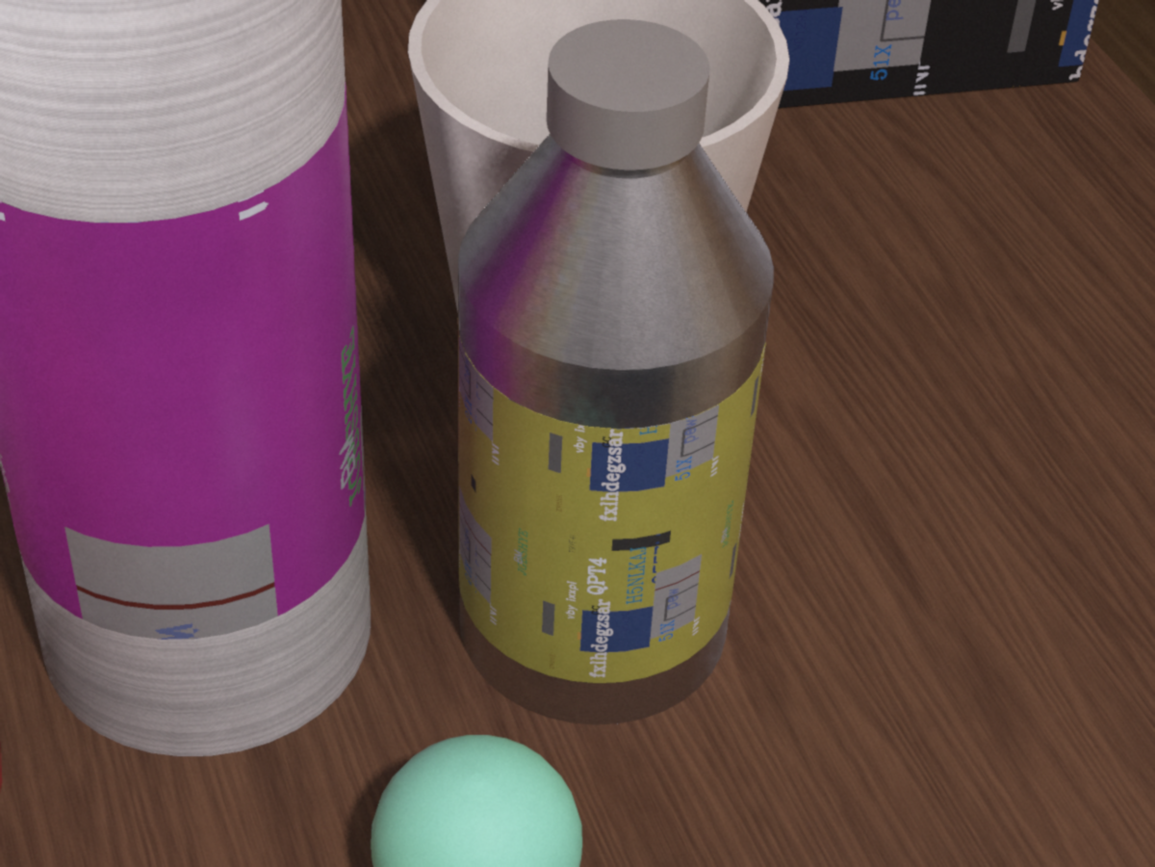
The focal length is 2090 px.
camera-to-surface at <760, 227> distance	60.4 centimeters
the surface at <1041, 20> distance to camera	64.3 centimeters
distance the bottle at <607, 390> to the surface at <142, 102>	10.7 centimeters
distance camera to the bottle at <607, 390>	40.0 centimeters
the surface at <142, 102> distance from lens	34.1 centimeters
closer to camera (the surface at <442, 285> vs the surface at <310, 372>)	the surface at <310, 372>
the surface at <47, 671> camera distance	47.6 centimeters
